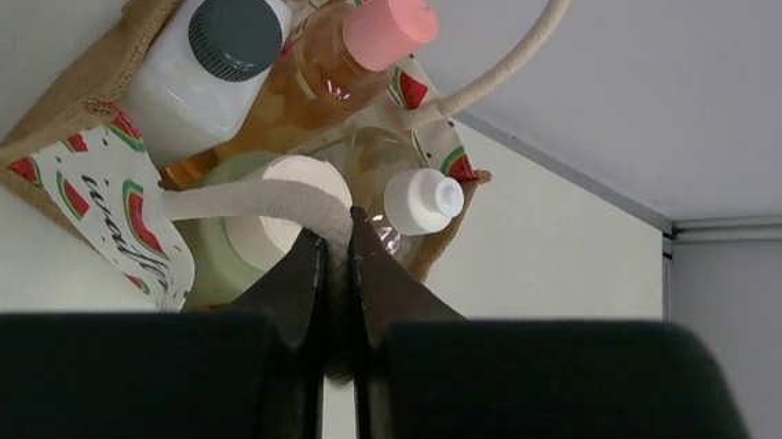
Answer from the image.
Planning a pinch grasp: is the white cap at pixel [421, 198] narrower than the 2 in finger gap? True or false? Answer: True.
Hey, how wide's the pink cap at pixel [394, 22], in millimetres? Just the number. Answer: 28
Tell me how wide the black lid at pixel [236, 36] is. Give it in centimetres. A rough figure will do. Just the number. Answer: 4
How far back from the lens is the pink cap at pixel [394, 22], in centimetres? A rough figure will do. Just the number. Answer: 22
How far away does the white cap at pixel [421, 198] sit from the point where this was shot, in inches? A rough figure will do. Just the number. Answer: 10
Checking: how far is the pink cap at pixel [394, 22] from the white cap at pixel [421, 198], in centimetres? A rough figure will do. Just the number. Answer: 8
